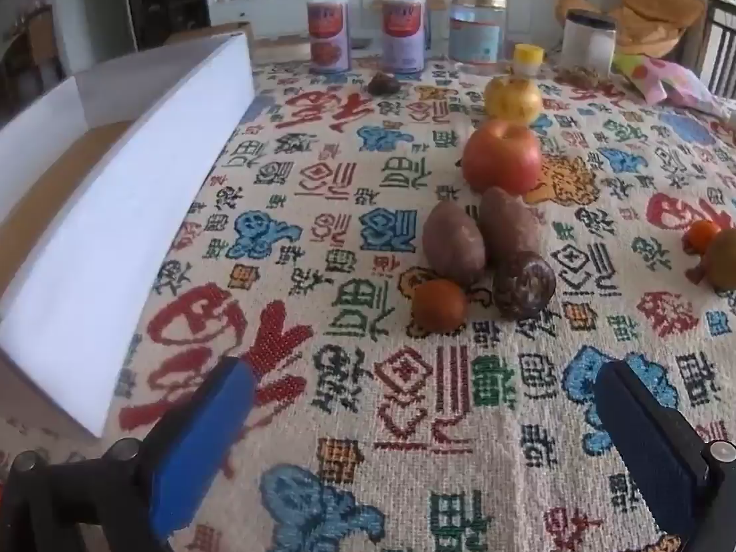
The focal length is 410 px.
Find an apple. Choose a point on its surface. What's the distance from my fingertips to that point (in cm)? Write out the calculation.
Where the fingertips would meet: at (421, 351), depth ≈ 13.1 cm
Apple: at (502, 155), depth ≈ 31.4 cm
Forward = object depth - fingertip depth = 31.4 - 13.1 = 18.3 cm
Right of the fingertips ≈ 6.4 cm
Down from the fingertips ≈ -10.4 cm
Total distance = sqrt(forward^2 + right^2 + down^2) = sqrt(18.3^2 + 6.4^2 + (-10.4)^2) = 22.0 cm
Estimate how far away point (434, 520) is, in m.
0.159
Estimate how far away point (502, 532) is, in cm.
15.2
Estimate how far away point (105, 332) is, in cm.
19.3
